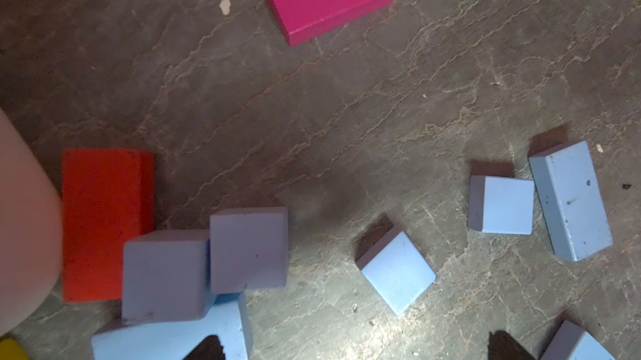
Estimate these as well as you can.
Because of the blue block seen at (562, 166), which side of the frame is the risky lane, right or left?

right

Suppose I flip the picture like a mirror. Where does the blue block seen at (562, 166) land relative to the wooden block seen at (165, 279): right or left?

left

